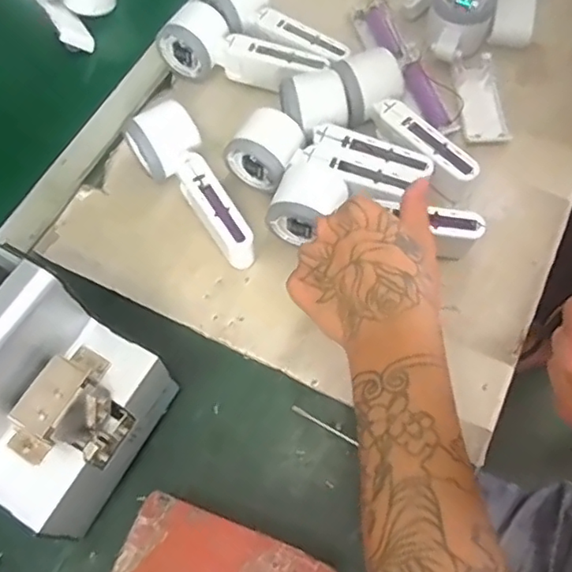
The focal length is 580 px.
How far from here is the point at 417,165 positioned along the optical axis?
480mm

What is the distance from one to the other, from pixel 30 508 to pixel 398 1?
57.1 centimetres

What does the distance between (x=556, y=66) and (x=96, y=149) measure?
18.15 inches

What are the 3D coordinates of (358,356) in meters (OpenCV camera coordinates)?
(0.044, 0.043, 0.359)

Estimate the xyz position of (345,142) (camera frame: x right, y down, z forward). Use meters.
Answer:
(0.050, -0.123, 0.493)

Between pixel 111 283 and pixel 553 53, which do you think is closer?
pixel 111 283

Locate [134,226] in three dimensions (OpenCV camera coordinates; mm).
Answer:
(-137, -54, 522)

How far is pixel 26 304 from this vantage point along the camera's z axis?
33.1 centimetres

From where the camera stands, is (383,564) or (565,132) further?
(565,132)

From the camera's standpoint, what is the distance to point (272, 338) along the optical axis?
46.5 cm

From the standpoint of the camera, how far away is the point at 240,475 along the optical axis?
0.414 metres

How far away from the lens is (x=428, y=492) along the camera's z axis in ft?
1.001

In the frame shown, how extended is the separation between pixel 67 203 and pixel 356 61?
0.966 feet

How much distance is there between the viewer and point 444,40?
548 mm

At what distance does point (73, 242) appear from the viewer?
0.513m

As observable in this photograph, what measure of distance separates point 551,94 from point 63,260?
48.3 cm

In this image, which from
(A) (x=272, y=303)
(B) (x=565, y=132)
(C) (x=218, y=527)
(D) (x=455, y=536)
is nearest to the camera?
(D) (x=455, y=536)

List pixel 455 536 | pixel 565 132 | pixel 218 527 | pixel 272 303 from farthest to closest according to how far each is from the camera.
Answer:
pixel 565 132
pixel 272 303
pixel 218 527
pixel 455 536

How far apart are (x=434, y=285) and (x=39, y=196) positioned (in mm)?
372

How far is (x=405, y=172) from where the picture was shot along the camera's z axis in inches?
18.79

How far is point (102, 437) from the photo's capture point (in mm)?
366

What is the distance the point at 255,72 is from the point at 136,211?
0.579ft
